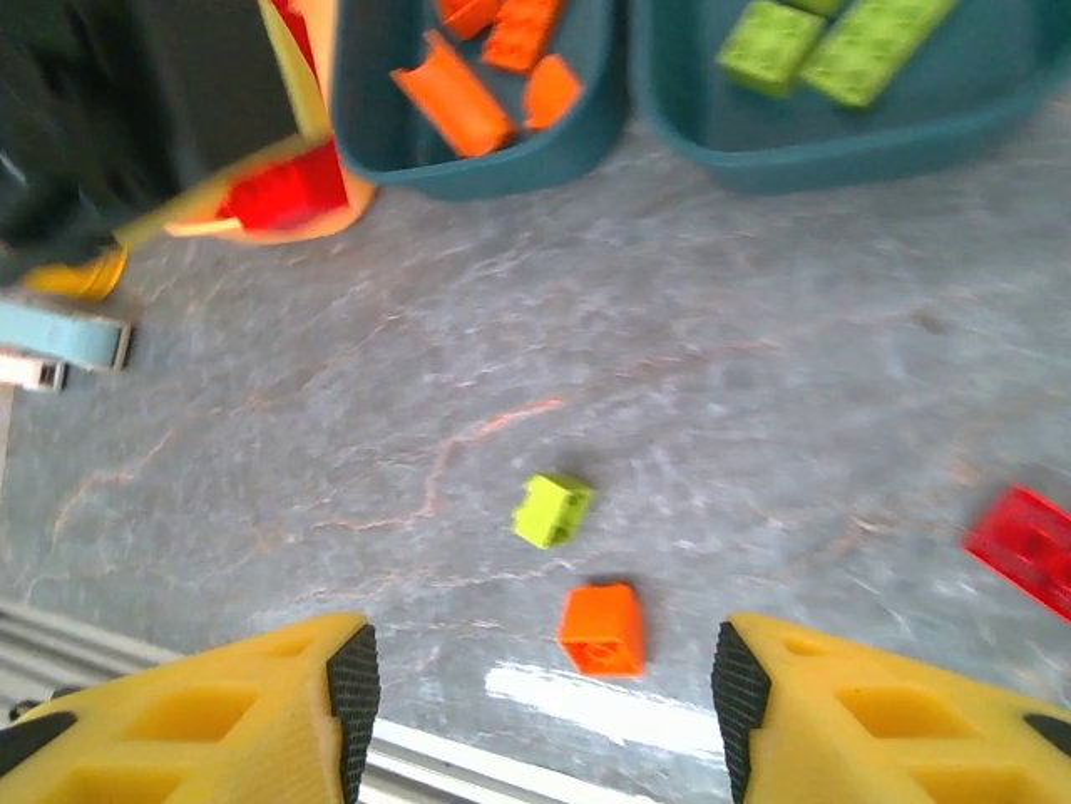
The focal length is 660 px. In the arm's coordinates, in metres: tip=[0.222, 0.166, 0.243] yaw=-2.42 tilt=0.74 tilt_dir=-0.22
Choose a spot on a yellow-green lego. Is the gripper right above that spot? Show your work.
Yellow-green lego: at (553, 511)
Spot straight below the gripper: (786, 531)
Offset right in the picture ≈ -0.101 m
Offset up in the picture ≈ 0.008 m
Picture right, in the arm's axes = (cos(yaw), sin(yaw)) = (cos(-2.42), sin(-2.42)) = (-0.751, -0.661)
Picture up, in the arm's axes = (-sin(yaw), cos(yaw)) = (0.661, -0.751)
Move = offset right × picture right + offset up × picture up = -0.101 × (-0.751, -0.661) + 0.008 × (0.661, -0.751) = (0.081, 0.061) m
New position = tip + move = (0.222, 0.166) + (0.081, 0.061) = (0.303, 0.227) m
Length of the move = √(0.081² + 0.061²) = 0.101 m
Lined up (within 0.02 m)? 0.101 ≥ 0.02, so no
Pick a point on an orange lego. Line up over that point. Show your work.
Orange lego: at (599, 635)
Spot straight below the gripper: (786, 531)
Offset right in the picture ≈ -0.078 m
Offset up in the picture ≈ -0.047 m
Picture right, in the arm's axes = (cos(yaw), sin(yaw)) = (cos(-2.42), sin(-2.42)) = (-0.751, -0.661)
Picture up, in the arm's axes = (-sin(yaw), cos(yaw)) = (0.661, -0.751)
Move = offset right × picture right + offset up × picture up = -0.078 × (-0.751, -0.661) + (-0.047) × (0.661, -0.751) = (0.028, 0.087) m
New position = tip + move = (0.222, 0.166) + (0.028, 0.087) = (0.250, 0.253) m
Length of the move = √(0.028² + 0.087²) = 0.091 m
Lined up already (within 0.02 m)? 0.091 ≥ 0.02, so no
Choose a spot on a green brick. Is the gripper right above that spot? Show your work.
Green brick: at (879, 34)
Spot straight below the gripper: (786, 531)
Offset right in the picture ≈ 0.051 m
Offset up in the picture ≈ 0.216 m
Picture right, in the arm's axes = (cos(yaw), sin(yaw)) = (cos(-2.42), sin(-2.42)) = (-0.751, -0.661)
Picture up, in the arm's axes = (-sin(yaw), cos(yaw)) = (0.661, -0.751)
Move = offset right × picture right + offset up × picture up = 0.051 × (-0.751, -0.661) + 0.216 × (0.661, -0.751) = (0.104, -0.196) m
New position = tip + move = (0.222, 0.166) + (0.104, -0.196) = (0.326, -0.030) m
Length of the move = √(0.104² + (-0.196)²) = 0.222 m
Lined up (within 0.02 m)? 0.222 ≥ 0.02, so no
